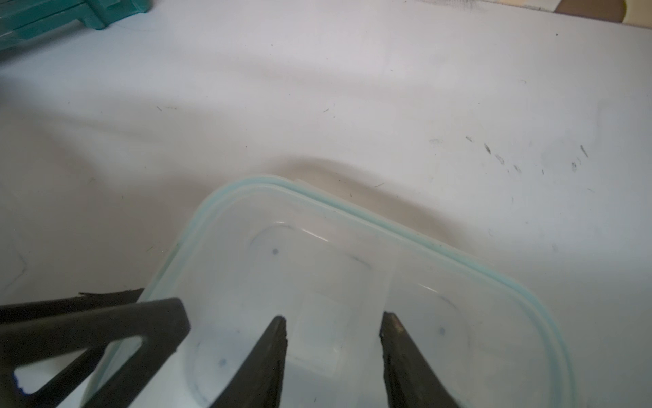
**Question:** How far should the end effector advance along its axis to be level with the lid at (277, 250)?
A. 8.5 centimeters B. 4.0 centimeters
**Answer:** A.

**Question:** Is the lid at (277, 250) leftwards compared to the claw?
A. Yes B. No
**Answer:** A.

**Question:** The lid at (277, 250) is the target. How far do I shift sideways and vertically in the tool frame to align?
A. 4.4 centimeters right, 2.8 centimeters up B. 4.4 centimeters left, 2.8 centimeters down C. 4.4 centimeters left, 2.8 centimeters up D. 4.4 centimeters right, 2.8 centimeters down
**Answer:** B.

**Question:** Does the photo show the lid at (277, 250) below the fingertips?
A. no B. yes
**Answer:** A.

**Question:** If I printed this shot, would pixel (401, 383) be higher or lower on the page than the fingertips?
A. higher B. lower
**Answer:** B.

